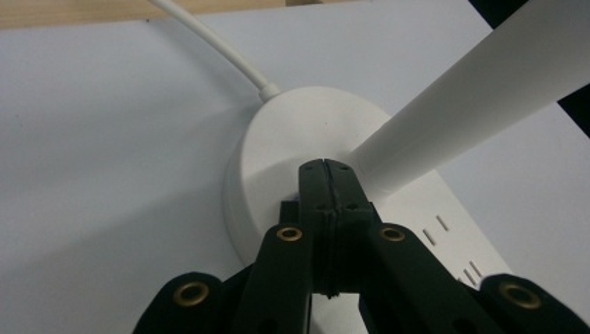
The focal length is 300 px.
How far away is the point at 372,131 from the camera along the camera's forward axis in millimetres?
143

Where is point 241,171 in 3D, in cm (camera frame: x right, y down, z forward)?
(-1.9, 0.2, 10.7)

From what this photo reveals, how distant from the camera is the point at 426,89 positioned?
88 millimetres

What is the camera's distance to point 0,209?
0.10m

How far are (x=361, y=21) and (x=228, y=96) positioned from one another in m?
0.15

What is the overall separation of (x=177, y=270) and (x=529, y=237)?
0.24 m

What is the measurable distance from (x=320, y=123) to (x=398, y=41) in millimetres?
177

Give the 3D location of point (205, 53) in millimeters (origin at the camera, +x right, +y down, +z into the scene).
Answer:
(-49, -62, 163)

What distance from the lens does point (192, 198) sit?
0.12m

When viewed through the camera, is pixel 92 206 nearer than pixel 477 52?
No

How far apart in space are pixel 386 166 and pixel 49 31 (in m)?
0.15

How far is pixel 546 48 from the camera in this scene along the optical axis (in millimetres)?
61

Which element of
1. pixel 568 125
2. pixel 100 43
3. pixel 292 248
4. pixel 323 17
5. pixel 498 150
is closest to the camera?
pixel 292 248

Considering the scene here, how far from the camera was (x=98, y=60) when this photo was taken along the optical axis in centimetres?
13.5

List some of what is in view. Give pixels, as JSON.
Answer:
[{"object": "white cord", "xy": [210, 42]}]

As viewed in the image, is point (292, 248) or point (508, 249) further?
point (508, 249)

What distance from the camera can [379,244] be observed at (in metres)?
0.07

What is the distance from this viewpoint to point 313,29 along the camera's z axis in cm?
21.7
